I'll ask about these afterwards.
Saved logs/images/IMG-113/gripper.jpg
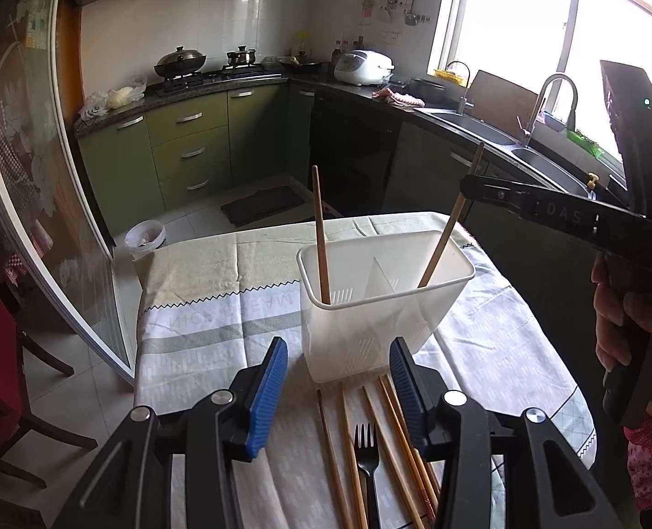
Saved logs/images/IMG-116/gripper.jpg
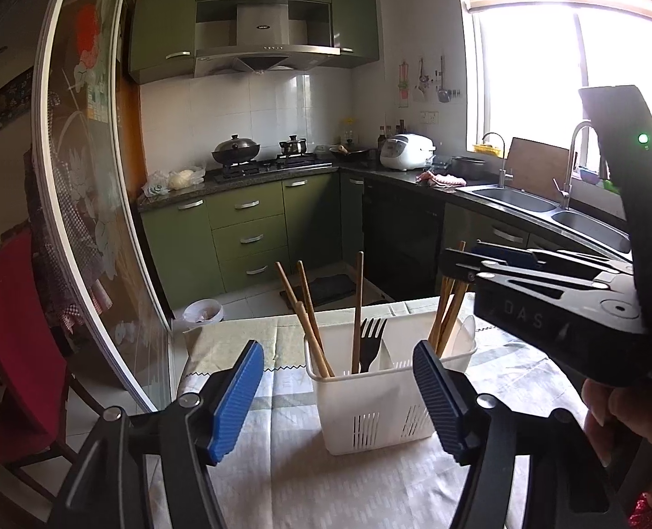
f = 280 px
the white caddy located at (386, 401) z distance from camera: 21.6 centimeters
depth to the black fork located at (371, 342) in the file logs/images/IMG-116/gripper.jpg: 25.6 centimeters
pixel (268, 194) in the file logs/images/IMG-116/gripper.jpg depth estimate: 163.5 centimeters
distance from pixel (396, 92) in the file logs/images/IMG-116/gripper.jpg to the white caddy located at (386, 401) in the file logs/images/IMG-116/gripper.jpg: 213.0 centimeters
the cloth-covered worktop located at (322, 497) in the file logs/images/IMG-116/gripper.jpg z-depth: 22.1 centimeters
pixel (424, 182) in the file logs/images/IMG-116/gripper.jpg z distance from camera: 115.4 centimeters
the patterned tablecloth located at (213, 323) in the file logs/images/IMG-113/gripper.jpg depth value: 34.0 centimeters
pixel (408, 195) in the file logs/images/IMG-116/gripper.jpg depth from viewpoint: 125.5 centimeters
